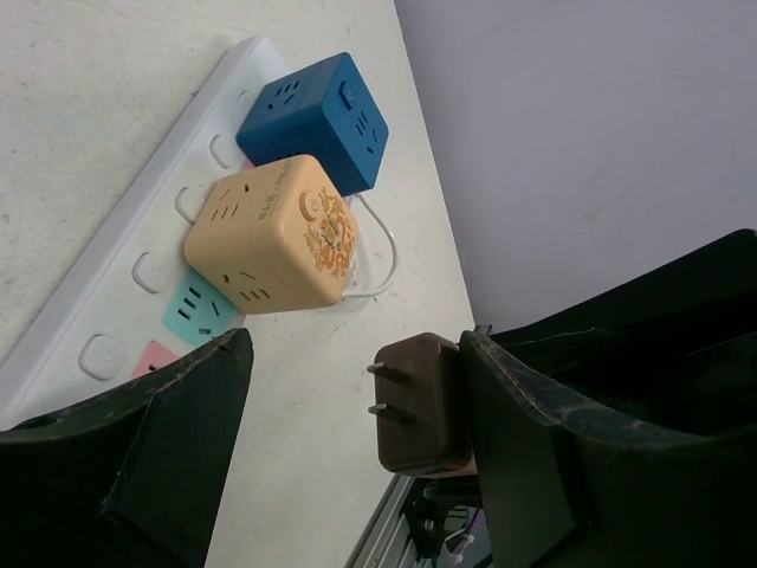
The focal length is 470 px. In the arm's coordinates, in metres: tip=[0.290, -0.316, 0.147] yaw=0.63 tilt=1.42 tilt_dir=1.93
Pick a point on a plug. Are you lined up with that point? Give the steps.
Plug: pixel (419, 408)
Spot straight below the gripper: (107, 375)
Gap right in the image ≈ 0.009 m
Gap up in the image ≈ -0.021 m
Image right, in the arm's axes = (cos(yaw), sin(yaw)) = (cos(0.63), sin(0.63)) = (0.808, 0.589)
Image up, in the arm's axes = (-sin(yaw), cos(yaw)) = (-0.589, 0.808)
Move = gap right × image right + gap up × image up = 0.009 × (0.808, 0.589) + (-0.021) × (-0.589, 0.808) = (0.020, -0.012) m
New position = tip + move = (0.290, -0.316) + (0.020, -0.012) = (0.310, -0.328) m
Distance to move = √(0.020² + (-0.012)²) = 0.023 m
Lined up (within 0.02 m)? 0.023 ≥ 0.02, so no
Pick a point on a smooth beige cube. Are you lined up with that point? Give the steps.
Smooth beige cube: pixel (272, 239)
Spot straight below the gripper: (107, 375)
Gap right in the image ≈ 0.005 m
Gap up in the image ≈ 0.049 m
Image right, in the arm's axes = (cos(yaw), sin(yaw)) = (cos(0.63), sin(0.63)) = (0.808, 0.589)
Image up, in the arm's axes = (-sin(yaw), cos(yaw)) = (-0.589, 0.808)
Move = gap right × image right + gap up × image up = 0.005 × (0.808, 0.589) + 0.049 × (-0.589, 0.808) = (-0.025, 0.043) m
New position = tip + move = (0.290, -0.316) + (-0.025, 0.043) = (0.265, -0.273) m
Distance to move = √((-0.025)² + 0.043²) = 0.050 m
Lined up (within 0.02 m)? 0.050 ≥ 0.02, so no
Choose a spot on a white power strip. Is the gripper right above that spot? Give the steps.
White power strip: pixel (98, 334)
Spot straight below the gripper: (107, 375)
Gap right in the image ≈ -0.026 m
Gap up in the image ≈ 0.009 m
Image right, in the arm's axes = (cos(yaw), sin(yaw)) = (cos(0.63), sin(0.63)) = (0.808, 0.589)
Image up, in the arm's axes = (-sin(yaw), cos(yaw)) = (-0.589, 0.808)
Move = gap right × image right + gap up × image up = -0.026 × (0.808, 0.589) + 0.009 × (-0.589, 0.808) = (-0.026, -0.008) m
New position = tip + move = (0.290, -0.316) + (-0.026, -0.008) = (0.264, -0.324) m
Distance to move = √((-0.026)² + (-0.008)²) = 0.027 m
Lined up (within 0.02 m)? 0.027 ≥ 0.02, so no
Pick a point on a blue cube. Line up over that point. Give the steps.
Blue cube: pixel (319, 111)
Spot straight below the gripper: (107, 375)
Gap right in the image ≈ 0.024 m
Gap up in the image ≈ 0.128 m
Image right, in the arm's axes = (cos(yaw), sin(yaw)) = (cos(0.63), sin(0.63)) = (0.808, 0.589)
Image up, in the arm's axes = (-sin(yaw), cos(yaw)) = (-0.589, 0.808)
Move = gap right × image right + gap up × image up = 0.024 × (0.808, 0.589) + 0.128 × (-0.589, 0.808) = (-0.056, 0.118) m
New position = tip + move = (0.290, -0.316) + (-0.056, 0.118) = (0.234, -0.198) m
Distance to move = √((-0.056)² + 0.118²) = 0.131 m
Lined up to begin with (within 0.02 m)? 0.131 ≥ 0.02, so no
